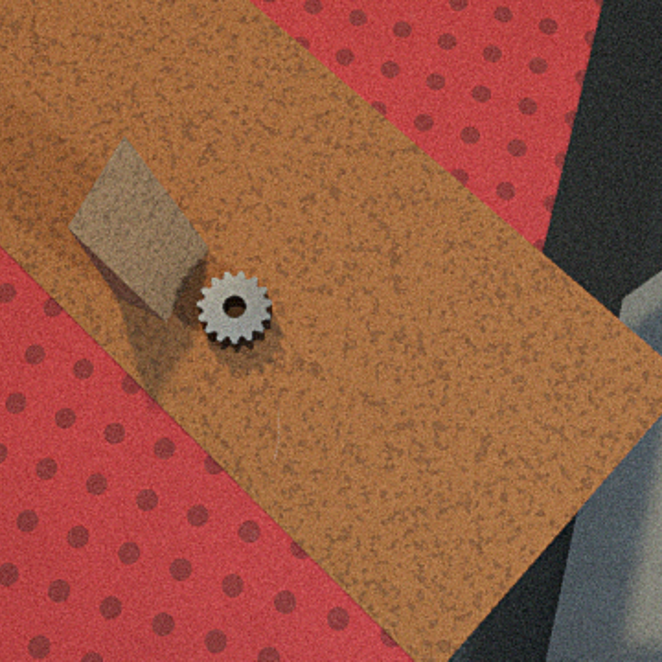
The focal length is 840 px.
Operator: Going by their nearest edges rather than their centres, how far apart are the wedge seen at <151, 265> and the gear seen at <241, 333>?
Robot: approximately 0.015 metres
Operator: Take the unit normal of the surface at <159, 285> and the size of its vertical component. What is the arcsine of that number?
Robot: approximately 17 degrees
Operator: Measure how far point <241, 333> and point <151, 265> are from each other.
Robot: approximately 0.061 metres
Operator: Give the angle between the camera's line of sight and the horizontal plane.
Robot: approximately 76 degrees
